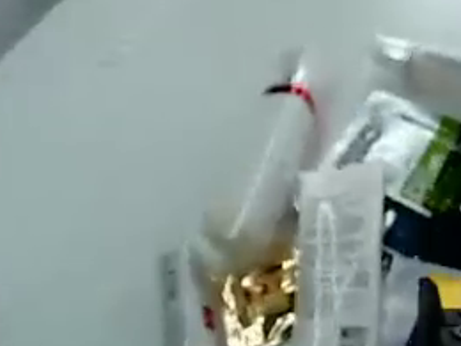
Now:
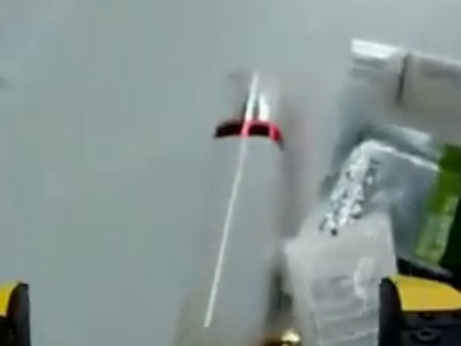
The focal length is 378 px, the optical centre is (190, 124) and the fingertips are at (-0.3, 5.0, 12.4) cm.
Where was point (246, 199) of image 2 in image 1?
[281, 141]
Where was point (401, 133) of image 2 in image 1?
[407, 105]
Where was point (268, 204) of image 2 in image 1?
[295, 146]
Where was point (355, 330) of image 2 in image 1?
[341, 242]
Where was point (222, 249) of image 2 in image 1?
[259, 173]
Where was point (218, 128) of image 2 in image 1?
[268, 88]
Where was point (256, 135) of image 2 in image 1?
[296, 95]
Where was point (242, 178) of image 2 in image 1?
[281, 125]
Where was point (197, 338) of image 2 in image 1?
[227, 238]
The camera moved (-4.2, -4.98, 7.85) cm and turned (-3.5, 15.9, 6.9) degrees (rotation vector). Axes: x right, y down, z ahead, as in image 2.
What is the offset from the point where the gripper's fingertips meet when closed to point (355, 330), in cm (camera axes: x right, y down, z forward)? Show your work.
Same point in image 1: (341, 242)
Lens distortion: too large to triangulate
Depth ≈ 14.2 cm
Right of the camera ≈ 7.6 cm
Down from the camera ≈ 9.4 cm
From the fingertips = (right, down, depth) - fingertips = (7.6, 9.4, 14.2) - (-0.3, 5.0, 12.4) = (7.9, 4.4, 1.8) cm
Between the fingers? no
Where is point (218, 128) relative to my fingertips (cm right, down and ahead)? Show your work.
Same point in image 1: (268, 88)
Lens distortion: small
With the camera's turn undone = (268, 88) rotated by (3.5, -15.9, -6.9) degrees = (156, 62)
Parallax in y = 62 - 128 = -66 px
Pixels from centre = 62 - 124 = -62 px
Depth = (focal length · move down - pixels from centre · move ahead) / parallax = (378 · (-4.98) - (-62) · 7.85) / (-66) = (-1882.44 - (-486.7)) / (-66) = -1395.74 / (-66) = 21.1 cm
Right of the camera = (x - centre x) · depth / focal length = (218 - 190) · 21.1 / 378 = 1.6 cm
Down from the camera = (y - centre y) · depth / focal length = (128 - 124) · 21.1 / 378 = 0.2 cm
From the fingertips = (right, down, depth) - fingertips = (1.6, 0.2, 21.1) - (-0.3, 5.0, 12.4) = (1.9, -4.8, 8.7) cm
Between the fingers? no
